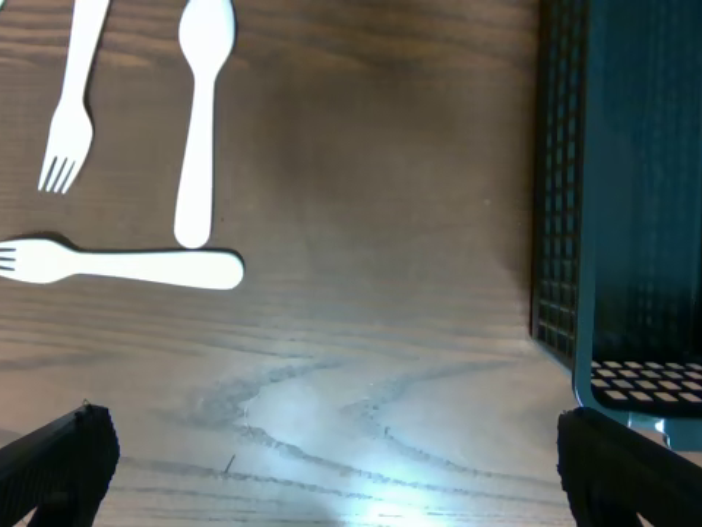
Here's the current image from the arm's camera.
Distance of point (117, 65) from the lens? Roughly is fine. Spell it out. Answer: twenty-nine centimetres
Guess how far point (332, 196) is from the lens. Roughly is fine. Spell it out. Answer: twenty-nine centimetres
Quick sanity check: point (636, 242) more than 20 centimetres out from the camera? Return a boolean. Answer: true
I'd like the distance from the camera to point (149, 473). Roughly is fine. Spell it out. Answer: twenty-nine centimetres
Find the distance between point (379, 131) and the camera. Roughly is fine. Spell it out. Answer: twenty-nine centimetres
